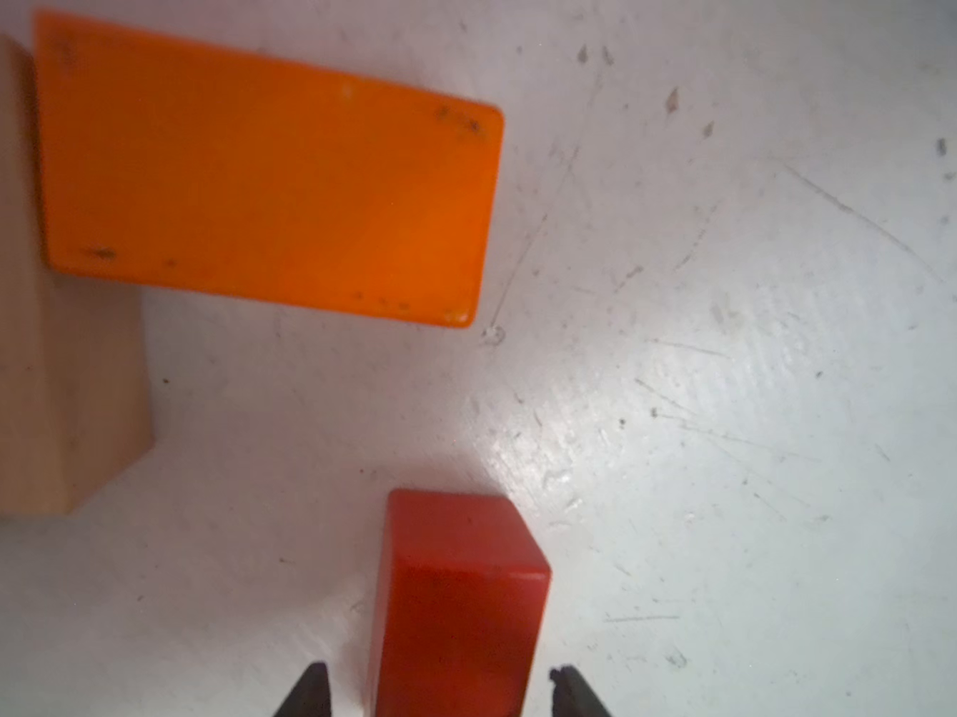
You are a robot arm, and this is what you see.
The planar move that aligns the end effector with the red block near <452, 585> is 0.003 metres to the right and 0.027 metres up.
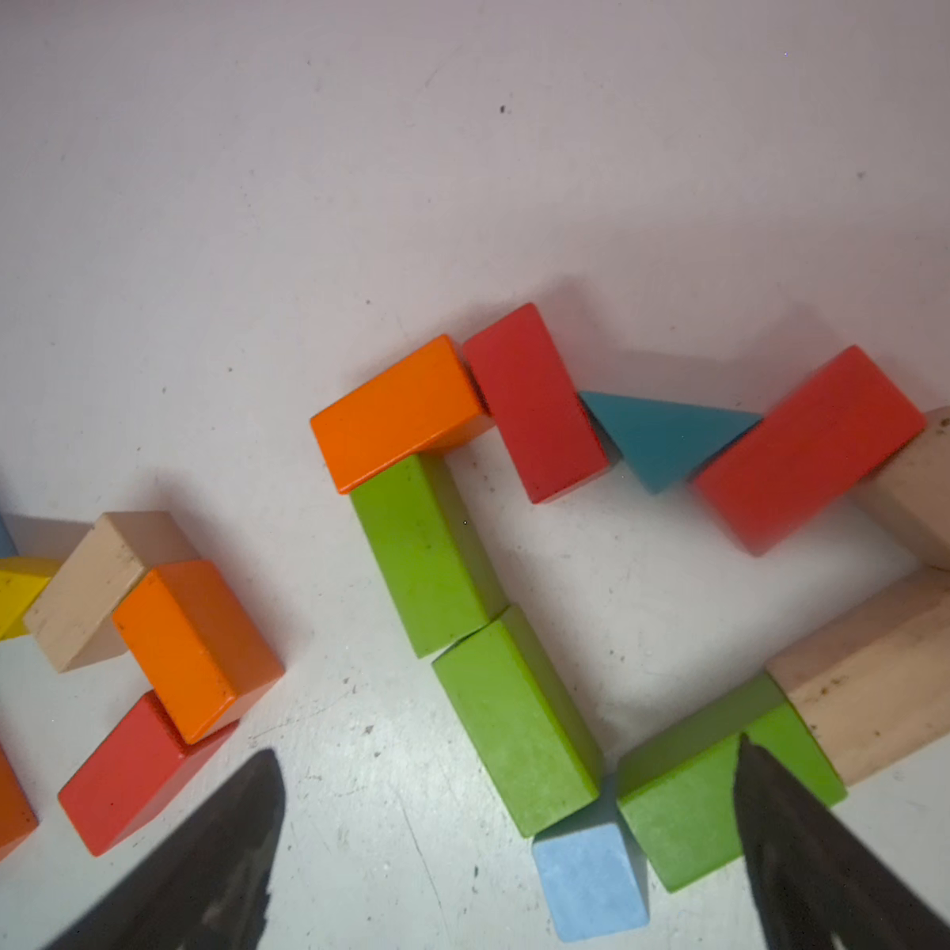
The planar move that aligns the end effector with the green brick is 0.054 metres to the right and 0.069 metres down.
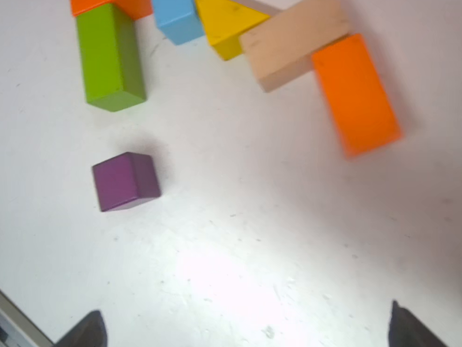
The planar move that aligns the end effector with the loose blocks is 0.025 metres to the right and 0.059 metres up.
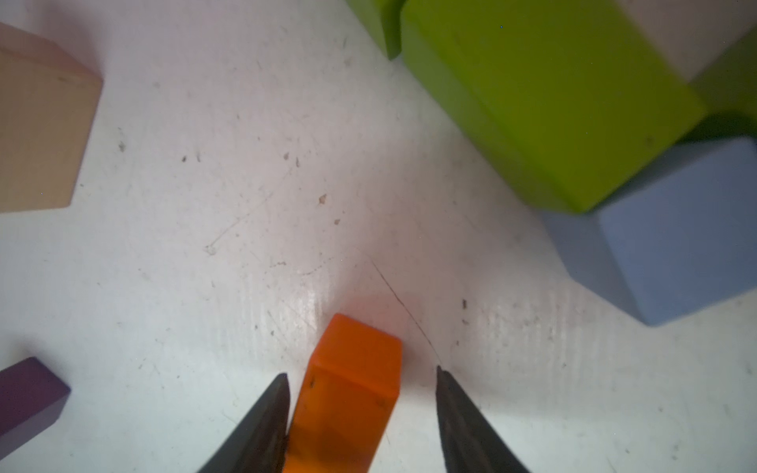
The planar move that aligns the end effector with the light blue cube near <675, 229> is 0.071 metres to the right and 0.062 metres up.
